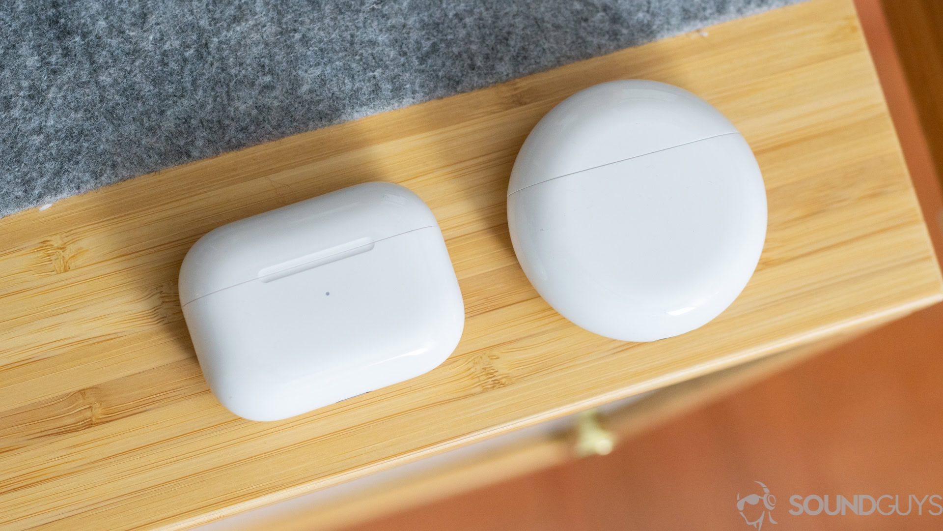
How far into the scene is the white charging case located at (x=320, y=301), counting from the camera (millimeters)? approx. 144 mm
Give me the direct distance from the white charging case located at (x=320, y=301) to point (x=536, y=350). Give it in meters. approx. 0.06 m
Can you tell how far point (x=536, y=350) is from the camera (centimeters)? approx. 17 cm
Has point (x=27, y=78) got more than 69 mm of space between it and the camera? yes
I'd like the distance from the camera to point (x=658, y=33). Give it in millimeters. approx. 173 mm
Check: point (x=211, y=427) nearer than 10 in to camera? yes
